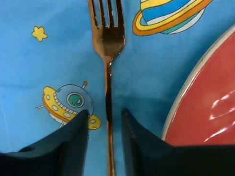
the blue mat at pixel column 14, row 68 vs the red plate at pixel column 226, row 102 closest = red plate
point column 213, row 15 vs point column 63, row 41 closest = point column 213, row 15
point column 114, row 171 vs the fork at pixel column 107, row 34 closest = fork at pixel column 107, row 34
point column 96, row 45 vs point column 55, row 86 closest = point column 96, row 45
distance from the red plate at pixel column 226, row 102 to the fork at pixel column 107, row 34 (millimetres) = 86
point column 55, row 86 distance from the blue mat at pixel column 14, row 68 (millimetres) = 42
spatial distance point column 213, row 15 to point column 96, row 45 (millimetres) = 74
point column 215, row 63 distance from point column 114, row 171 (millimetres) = 117
